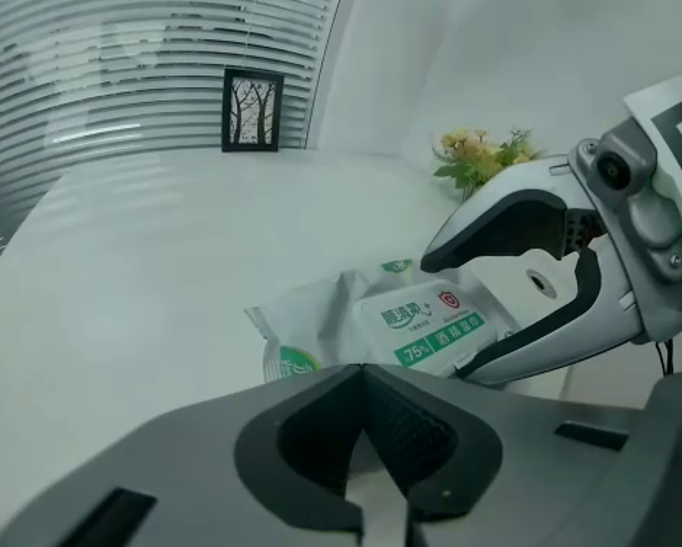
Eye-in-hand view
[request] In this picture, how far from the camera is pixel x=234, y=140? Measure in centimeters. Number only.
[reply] 38.1
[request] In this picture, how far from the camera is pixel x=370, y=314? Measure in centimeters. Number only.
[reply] 12.8
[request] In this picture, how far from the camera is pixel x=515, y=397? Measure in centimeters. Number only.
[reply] 5.7
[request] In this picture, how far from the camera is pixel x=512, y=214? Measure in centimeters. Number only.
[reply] 10.3
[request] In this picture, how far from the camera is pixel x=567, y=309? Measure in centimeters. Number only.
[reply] 7.2
